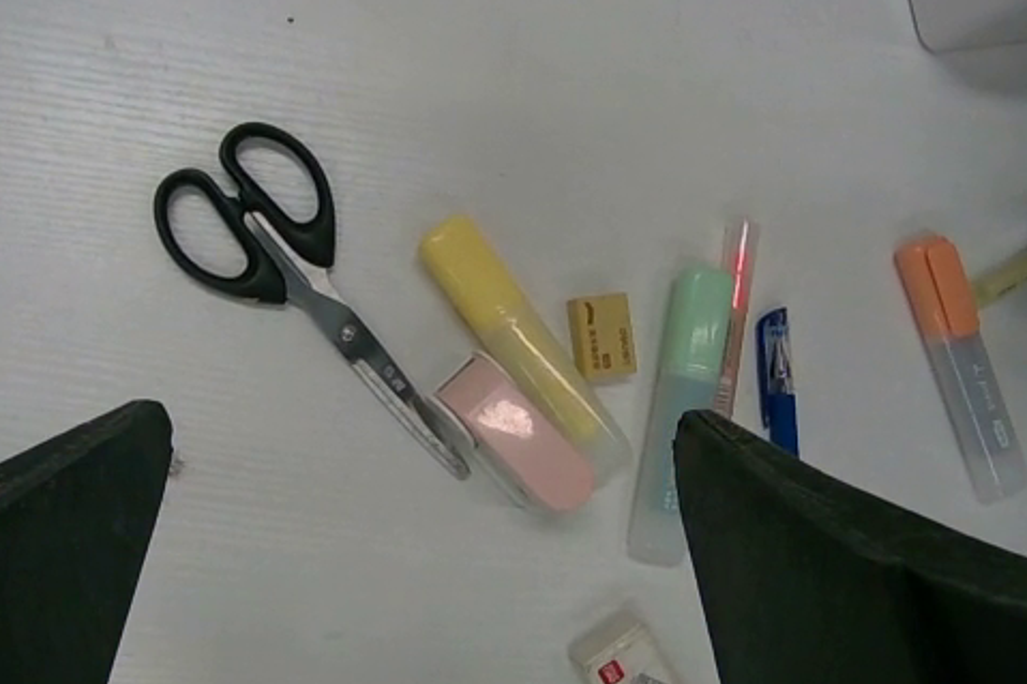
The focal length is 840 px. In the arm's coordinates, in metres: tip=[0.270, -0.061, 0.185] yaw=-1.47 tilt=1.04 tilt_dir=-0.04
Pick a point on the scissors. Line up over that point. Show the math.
Scissors: at (292, 254)
Where the gripper would land: (331, 432)
Error right in the picture ≈ -0.016 m
Error up in the picture ≈ 0.066 m
Picture right, in the arm's axes = (cos(yaw), sin(yaw)) = (cos(-1.47), sin(-1.47)) = (0.101, -0.995)
Picture up, in the arm's axes = (-sin(yaw), cos(yaw)) = (0.995, 0.101)
Move = error right * picture right + error up * picture up = -0.016 * (0.101, -0.995) + 0.066 * (0.995, 0.101) = (0.064, 0.023) m
Goal = tip + move = (0.270, -0.061) + (0.064, 0.023) = (0.334, -0.038) m
Distance to move = sqrt(0.064^2 + 0.023^2) = 0.068 m
Lined up already (within 0.02 m)? 0.068 >= 0.02, so no
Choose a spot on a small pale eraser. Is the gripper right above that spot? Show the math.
Small pale eraser: at (631, 678)
Where the gripper would land: (331, 432)
Error right in the picture ≈ 0.112 m
Error up in the picture ≈ -0.093 m
Picture right, in the arm's axes = (cos(yaw), sin(yaw)) = (cos(-1.47), sin(-1.47)) = (0.101, -0.995)
Picture up, in the arm's axes = (-sin(yaw), cos(yaw)) = (0.995, 0.101)
Move = error right * picture right + error up * picture up = 0.112 * (0.101, -0.995) + (-0.093) * (0.995, 0.101) = (-0.081, -0.121) m
Goal = tip + move = (0.270, -0.061) + (-0.081, -0.121) = (0.189, -0.182) m
Distance to move = sqrt((-0.081)^2 + (-0.121)^2) = 0.146 m
Lined up (within 0.02 m)? 0.146 >= 0.02, so no
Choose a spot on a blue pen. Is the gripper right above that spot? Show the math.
Blue pen: at (772, 329)
Where the gripper would land: (331, 432)
Error right in the picture ≈ 0.181 m
Error up in the picture ≈ 0.043 m
Picture right, in the arm's axes = (cos(yaw), sin(yaw)) = (cos(-1.47), sin(-1.47)) = (0.101, -0.995)
Picture up, in the arm's axes = (-sin(yaw), cos(yaw)) = (0.995, 0.101)
Move = error right * picture right + error up * picture up = 0.181 * (0.101, -0.995) + 0.043 * (0.995, 0.101) = (0.061, -0.176) m
Goal = tip + move = (0.270, -0.061) + (0.061, -0.176) = (0.331, -0.237) m
Distance to move = sqrt(0.061^2 + (-0.176)^2) = 0.186 m
Lined up (within 0.02 m)? 0.186 >= 0.02, so no
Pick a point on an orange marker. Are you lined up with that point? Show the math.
Orange marker: at (940, 292)
Where the gripper would land: (331, 432)
Error right in the picture ≈ 0.256 m
Error up in the picture ≈ 0.060 m
Picture right, in the arm's axes = (cos(yaw), sin(yaw)) = (cos(-1.47), sin(-1.47)) = (0.101, -0.995)
Picture up, in the arm's axes = (-sin(yaw), cos(yaw)) = (0.995, 0.101)
Move = error right * picture right + error up * picture up = 0.256 * (0.101, -0.995) + 0.060 * (0.995, 0.101) = (0.086, -0.249) m
Goal = tip + move = (0.270, -0.061) + (0.086, -0.249) = (0.356, -0.310) m
Distance to move = sqrt(0.086^2 + (-0.249)^2) = 0.263 m
Lined up (within 0.02 m)? 0.263 >= 0.02, so no
